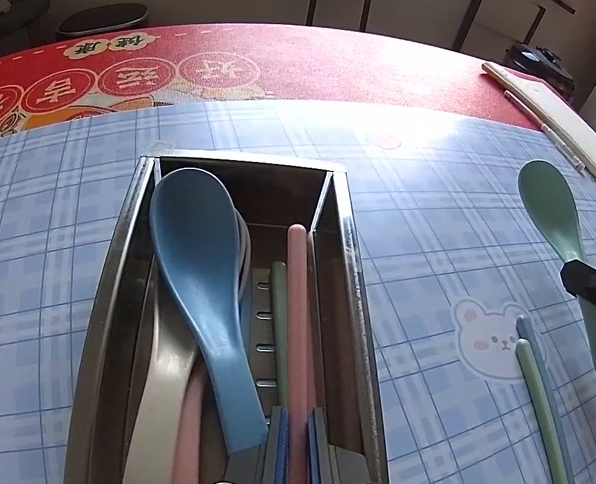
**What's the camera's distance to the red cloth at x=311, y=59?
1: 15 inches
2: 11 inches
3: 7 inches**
1

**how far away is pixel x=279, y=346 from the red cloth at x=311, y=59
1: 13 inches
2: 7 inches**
1

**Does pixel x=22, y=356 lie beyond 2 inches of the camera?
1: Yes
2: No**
1

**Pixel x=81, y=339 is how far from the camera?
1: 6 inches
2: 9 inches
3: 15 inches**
1

